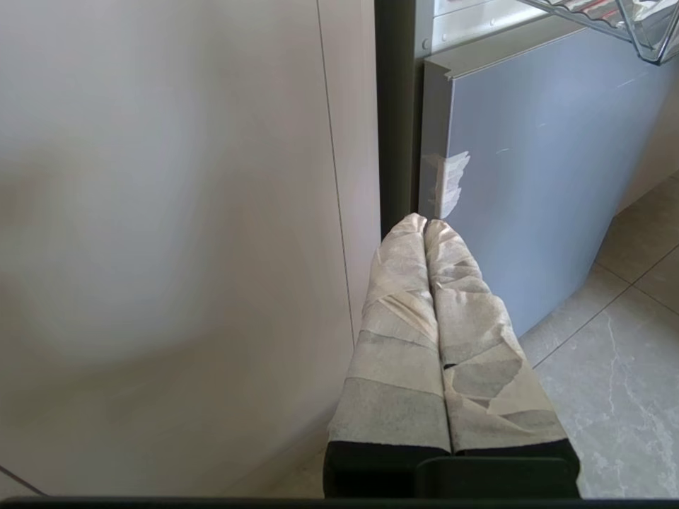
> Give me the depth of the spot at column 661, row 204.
148.3 centimetres or so.
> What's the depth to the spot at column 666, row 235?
Roughly 138.3 centimetres from the viewpoint.
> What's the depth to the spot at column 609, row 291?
Roughly 124.6 centimetres from the viewpoint.
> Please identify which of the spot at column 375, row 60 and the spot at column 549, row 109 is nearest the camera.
Pretty sure it's the spot at column 375, row 60.
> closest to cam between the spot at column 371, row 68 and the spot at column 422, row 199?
That's the spot at column 371, row 68.
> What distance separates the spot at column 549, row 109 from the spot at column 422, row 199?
It's about 21.7 centimetres.
